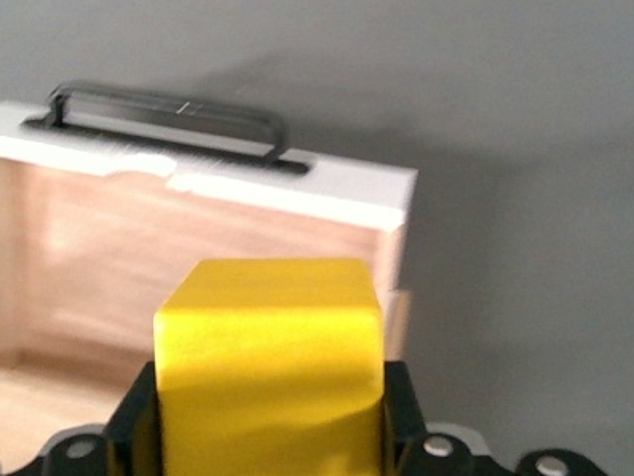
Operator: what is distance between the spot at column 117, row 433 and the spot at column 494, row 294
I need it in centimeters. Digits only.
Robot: 47.5
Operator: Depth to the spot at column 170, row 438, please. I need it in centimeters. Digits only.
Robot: 14.3
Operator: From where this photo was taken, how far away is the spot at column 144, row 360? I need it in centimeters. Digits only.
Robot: 51.3
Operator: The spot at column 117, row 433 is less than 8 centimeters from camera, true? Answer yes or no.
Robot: no
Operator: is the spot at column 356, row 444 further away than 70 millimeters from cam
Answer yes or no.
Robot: yes
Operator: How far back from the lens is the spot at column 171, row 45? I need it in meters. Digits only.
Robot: 0.511
